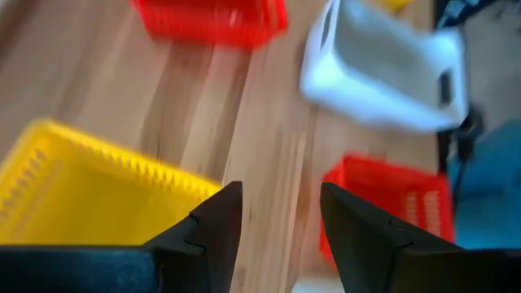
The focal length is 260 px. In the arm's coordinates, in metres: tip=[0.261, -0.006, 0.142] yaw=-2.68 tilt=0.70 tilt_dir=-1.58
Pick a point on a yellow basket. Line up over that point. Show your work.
Yellow basket: at (89, 194)
Where the gripper would land: (213, 209)
Offset right in the picture ≈ -0.106 m
Offset up in the picture ≈ 0.011 m
Picture right, in the arm's axes = (cos(yaw), sin(yaw)) = (cos(-2.68), sin(-2.68)) = (-0.895, -0.445)
Picture up, in the arm's axes = (-sin(yaw), cos(yaw)) = (0.445, -0.895)
Move = offset right · picture right + offset up · picture up = -0.106 · (-0.895, -0.445) + 0.011 · (0.445, -0.895) = (0.100, 0.037) m
New position = tip + move = (0.261, -0.006) + (0.100, 0.037) = (0.361, 0.031) m
Length of the move = √(0.100² + 0.037²) = 0.107 m
Lined up to begin with (within 0.02 m)? 0.107 ≥ 0.02, so no
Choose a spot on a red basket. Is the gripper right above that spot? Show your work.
Red basket: at (236, 23)
Where the gripper would land: (213, 209)
Offset right in the picture ≈ 0.005 m
Offset up in the picture ≈ 0.176 m
Picture right, in the arm's axes = (cos(yaw), sin(yaw)) = (cos(-2.68), sin(-2.68)) = (-0.895, -0.445)
Picture up, in the arm's axes = (-sin(yaw), cos(yaw)) = (0.445, -0.895)
Move = offset right · picture right + offset up · picture up = 0.005 · (-0.895, -0.445) + 0.176 · (0.445, -0.895) = (0.074, -0.160) m
New position = tip + move = (0.261, -0.006) + (0.074, -0.160) = (0.335, -0.166) m
Length of the move = √(0.074² + (-0.160)²) = 0.176 m
Lined up (within 0.02 m)? 0.176 ≥ 0.02, so no
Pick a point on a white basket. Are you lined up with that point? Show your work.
White basket: at (377, 67)
Where the gripper would land: (213, 209)
Offset right in the picture ≈ 0.234 m
Offset up in the picture ≈ 0.208 m
Picture right, in the arm's axes = (cos(yaw), sin(yaw)) = (cos(-2.68), sin(-2.68)) = (-0.895, -0.445)
Picture up, in the arm's axes = (-sin(yaw), cos(yaw)) = (0.445, -0.895)
Move = offset right · picture right + offset up · picture up = 0.234 · (-0.895, -0.445) + 0.208 · (0.445, -0.895) = (-0.117, -0.290) m
New position = tip + move = (0.261, -0.006) + (-0.117, -0.290) = (0.144, -0.296) m
Length of the move = √((-0.117)² + (-0.290)²) = 0.313 m
Lined up (within 0.02 m)? 0.313 ≥ 0.02, so no
